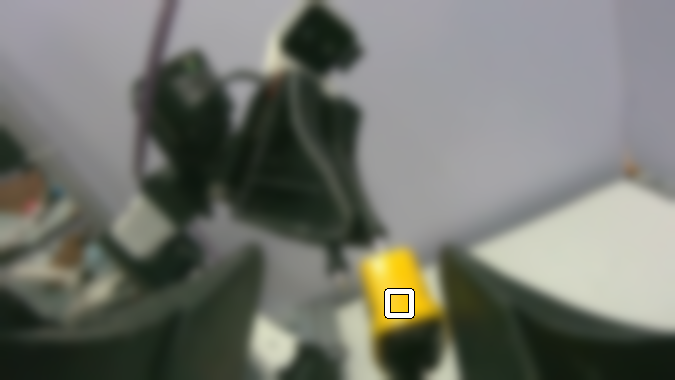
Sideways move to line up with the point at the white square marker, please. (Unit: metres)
right by 0.017
